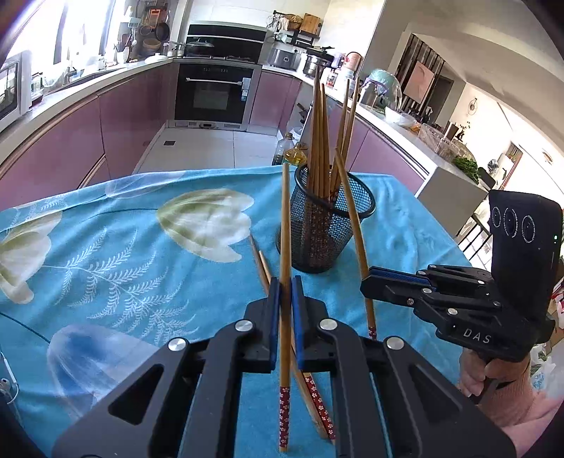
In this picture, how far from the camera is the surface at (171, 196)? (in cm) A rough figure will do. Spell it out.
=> Twenty-seven centimetres
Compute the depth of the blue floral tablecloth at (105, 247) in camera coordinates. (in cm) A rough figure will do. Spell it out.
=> Nineteen centimetres
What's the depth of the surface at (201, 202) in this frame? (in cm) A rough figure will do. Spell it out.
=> Twenty-eight centimetres
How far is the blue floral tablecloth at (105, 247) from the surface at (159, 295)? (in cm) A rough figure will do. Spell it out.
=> Ten centimetres
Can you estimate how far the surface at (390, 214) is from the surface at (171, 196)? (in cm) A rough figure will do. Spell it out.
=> Thirty-nine centimetres
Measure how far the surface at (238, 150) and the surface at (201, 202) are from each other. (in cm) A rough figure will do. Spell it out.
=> One hundred seventy-nine centimetres
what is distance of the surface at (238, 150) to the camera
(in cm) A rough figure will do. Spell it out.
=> One hundred ninety-one centimetres
